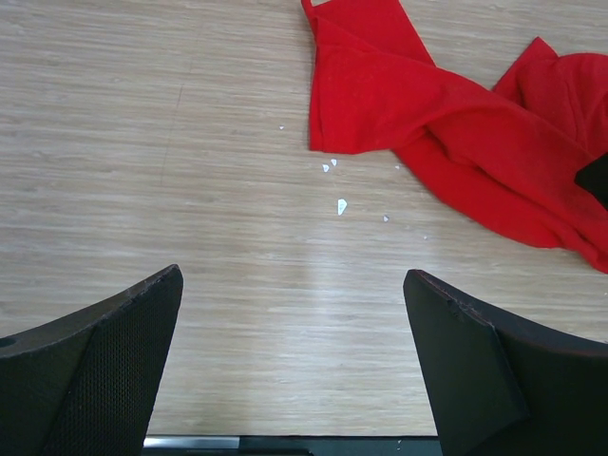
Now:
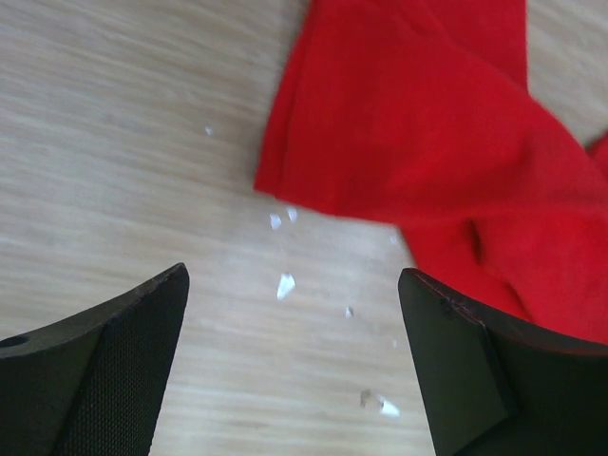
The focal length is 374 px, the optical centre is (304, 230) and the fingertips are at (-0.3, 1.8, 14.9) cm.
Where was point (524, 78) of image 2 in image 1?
[430, 60]
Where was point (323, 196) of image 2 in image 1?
[347, 144]
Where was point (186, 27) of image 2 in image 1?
[263, 84]
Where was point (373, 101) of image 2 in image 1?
[357, 90]
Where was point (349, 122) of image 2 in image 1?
[348, 104]
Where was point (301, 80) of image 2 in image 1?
[320, 91]
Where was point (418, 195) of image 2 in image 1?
[395, 125]
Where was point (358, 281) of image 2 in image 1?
[385, 196]
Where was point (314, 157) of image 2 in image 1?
[337, 125]
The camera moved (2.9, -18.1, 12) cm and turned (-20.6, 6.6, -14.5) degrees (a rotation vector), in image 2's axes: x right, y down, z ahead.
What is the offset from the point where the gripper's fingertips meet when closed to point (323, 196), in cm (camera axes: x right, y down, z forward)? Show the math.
Same point in image 1: (347, 144)
Lens distortion: small
With the camera's turn undone = (347, 144) rotated by (20.6, -6.6, 14.5) degrees = (349, -3)
Parallax in y = -3 − 196 = -199 px
Pixels from centre = -3 − 230 = -233 px
Depth = (focal length × move down − pixels from centre × move ahead) ÷ parallax = (374 × (-18.1) − (-233) × 12) ÷ (-199) = (-6769.4 − (-2796)) ÷ (-199) = -3973.4 ÷ (-199) = 20.0 cm
Right of the camera = (x − centre x) × depth ÷ focal length = (323 − 304) × 20.0 ÷ 374 = 1.0 cm
Down from the camera = (y − centre y) × depth ÷ focal length = (196 − 230) × 20.0 ÷ 374 = -1.8 cm
From the fingertips = (right, down, depth) − fingertips = (1.0, -1.8, 20.0) − (-0.3, 1.8, 14.9) = (1.3, -3.6, 5.1) cm
Between the fingers? no
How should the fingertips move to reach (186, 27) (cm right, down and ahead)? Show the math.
Same point in image 1: (263, 84)
Lens distortion: small
With the camera's turn undone = (263, 84) rotated by (20.6, -6.6, 14.5) degrees = (271, -123)
Parallax in y = -123 − 27 = -150 px
Pixels from centre = -123 − 230 = -353 px
Depth = (focal length × move down − pixels from centre × move ahead) ÷ parallax = (374 × (-18.1) − (-353) × 12) ÷ (-150) = (-6769.4 − (-4236)) ÷ (-150) = -2533.4 ÷ (-150) = 16.9 cm
Right of the camera = (x − centre x) × depth ÷ focal length = (186 − 304) × 16.9 ÷ 374 = -5.3 cm
Down from the camera = (y − centre y) × depth ÷ focal length = (27 − 230) × 16.9 ÷ 374 = -9.2 cm
From the fingertips = (right, down, depth) − fingertips = (-5.3, -9.2, 16.9) − (-0.3, 1.8, 14.9) = (-5.0, -11.0, 2.0) cm
Between the fingers? no
